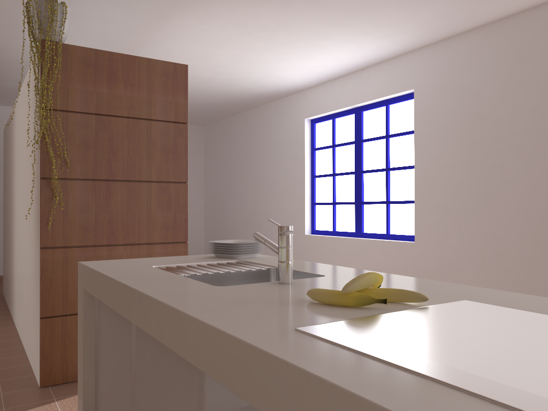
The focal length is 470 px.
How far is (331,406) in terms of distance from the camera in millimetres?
598

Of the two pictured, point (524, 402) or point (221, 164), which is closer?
point (524, 402)

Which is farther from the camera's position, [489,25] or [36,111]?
[489,25]

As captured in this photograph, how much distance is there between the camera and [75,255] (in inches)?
111

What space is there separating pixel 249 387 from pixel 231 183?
6.79m

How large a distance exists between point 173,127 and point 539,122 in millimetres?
2616

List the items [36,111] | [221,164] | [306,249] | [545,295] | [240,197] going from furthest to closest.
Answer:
[221,164], [240,197], [306,249], [545,295], [36,111]

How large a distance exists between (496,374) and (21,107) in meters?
4.00

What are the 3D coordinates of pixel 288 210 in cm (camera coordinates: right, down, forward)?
(19, 7, 616)

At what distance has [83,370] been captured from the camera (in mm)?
1919

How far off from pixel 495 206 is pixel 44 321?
3.29 metres

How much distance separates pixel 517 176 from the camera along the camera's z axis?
3.58m

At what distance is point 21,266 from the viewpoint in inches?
146

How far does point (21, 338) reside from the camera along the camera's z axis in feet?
12.2

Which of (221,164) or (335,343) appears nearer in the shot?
(335,343)

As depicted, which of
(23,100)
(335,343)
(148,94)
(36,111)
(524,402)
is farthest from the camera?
(23,100)

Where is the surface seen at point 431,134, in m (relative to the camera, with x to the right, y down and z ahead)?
(1.41, -0.64, 4.25)

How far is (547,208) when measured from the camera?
340 cm

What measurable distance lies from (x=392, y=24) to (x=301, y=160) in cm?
239

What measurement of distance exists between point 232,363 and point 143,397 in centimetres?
72

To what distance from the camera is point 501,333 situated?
0.82m

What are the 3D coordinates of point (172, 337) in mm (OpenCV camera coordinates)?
(-230, 299, 1071)

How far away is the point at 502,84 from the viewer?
12.1ft
